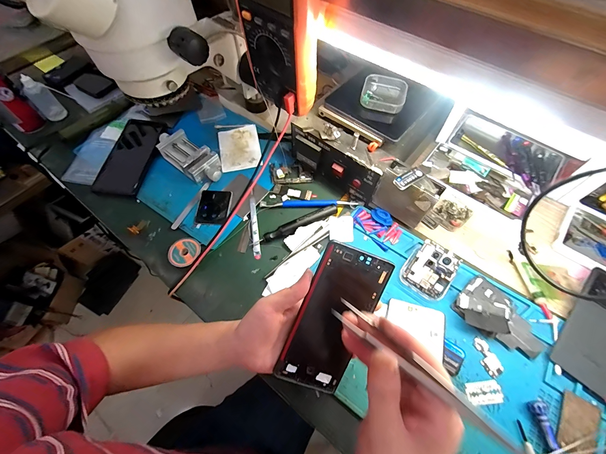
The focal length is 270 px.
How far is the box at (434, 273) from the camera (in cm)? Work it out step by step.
Opposite edges: (446, 248), (419, 292)
Real size parallel to the image plane ≈ 7.2 cm
Apparent size = √((446 - 419)² + (292 - 248)²) = 52 px
Distance from the camera = focal length · real size / apparent size = 270 · 7.2 / 52 = 37.4 cm
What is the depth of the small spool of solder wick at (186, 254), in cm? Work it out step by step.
Opposite edges: (167, 252), (200, 252)
Real size parallel to the image plane ≈ 5.0 cm
Apparent size = 200 - 167 = 33 px
Distance from the camera = focal length · real size / apparent size = 270 · 5.0 / 33 = 40.9 cm
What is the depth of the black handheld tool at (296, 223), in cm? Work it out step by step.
Opposite edges: (262, 241), (336, 206)
Real size parallel to the image plane ≈ 12.9 cm
Apparent size = √((336 - 262)² + (241 - 206)²) = 82 px
Distance from the camera = focal length · real size / apparent size = 270 · 12.9 / 82 = 42.5 cm
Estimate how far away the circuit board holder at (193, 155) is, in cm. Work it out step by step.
Opposite edges: (160, 135), (220, 177)
Real size parallel to the image plane ≈ 12.9 cm
Apparent size = √((220 - 160)² + (177 - 135)²) = 73 px
Distance from the camera = focal length · real size / apparent size = 270 · 12.9 / 73 = 47.7 cm
